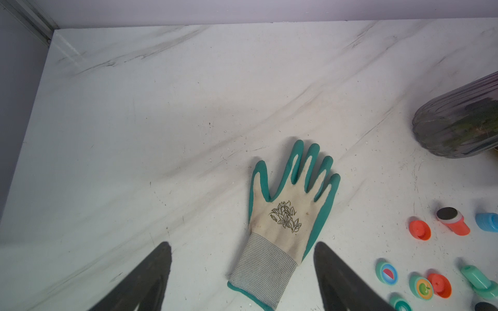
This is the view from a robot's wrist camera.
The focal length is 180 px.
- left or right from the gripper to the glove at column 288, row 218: right
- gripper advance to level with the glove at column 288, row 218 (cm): 12.4
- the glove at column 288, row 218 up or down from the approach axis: down
